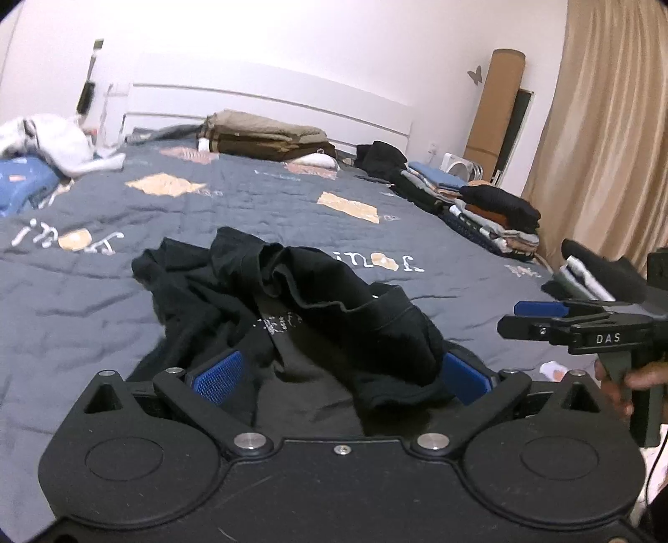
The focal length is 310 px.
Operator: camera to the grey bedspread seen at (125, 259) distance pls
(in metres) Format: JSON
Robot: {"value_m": 0.345}
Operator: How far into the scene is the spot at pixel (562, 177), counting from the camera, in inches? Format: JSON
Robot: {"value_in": 55.1}
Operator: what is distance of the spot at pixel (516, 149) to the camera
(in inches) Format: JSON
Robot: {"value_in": 68.7}
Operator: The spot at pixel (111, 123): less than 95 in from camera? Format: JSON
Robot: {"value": true}
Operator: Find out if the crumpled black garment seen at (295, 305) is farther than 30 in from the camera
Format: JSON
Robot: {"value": false}
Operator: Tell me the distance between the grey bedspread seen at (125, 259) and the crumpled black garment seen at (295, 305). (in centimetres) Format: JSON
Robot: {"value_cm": 25.9}
